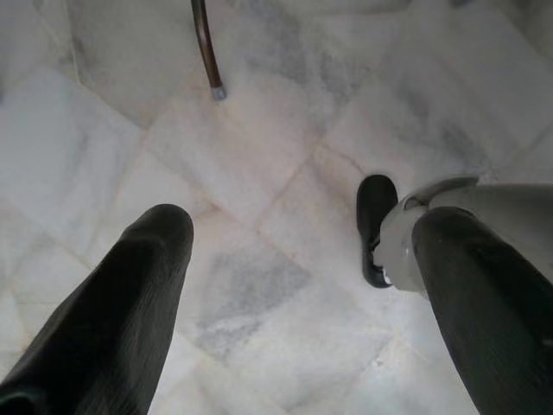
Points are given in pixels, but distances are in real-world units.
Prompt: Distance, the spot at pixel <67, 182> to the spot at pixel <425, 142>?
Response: About 639 millimeters

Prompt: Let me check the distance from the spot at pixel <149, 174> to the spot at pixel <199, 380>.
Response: About 386 millimeters

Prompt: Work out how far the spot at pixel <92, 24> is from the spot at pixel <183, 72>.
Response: About 190 millimeters

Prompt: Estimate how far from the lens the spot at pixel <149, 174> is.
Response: About 629 millimeters

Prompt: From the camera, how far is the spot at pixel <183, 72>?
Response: About 609 millimeters

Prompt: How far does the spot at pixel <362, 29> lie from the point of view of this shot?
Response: About 579 millimeters

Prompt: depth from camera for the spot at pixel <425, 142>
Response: About 578 millimeters

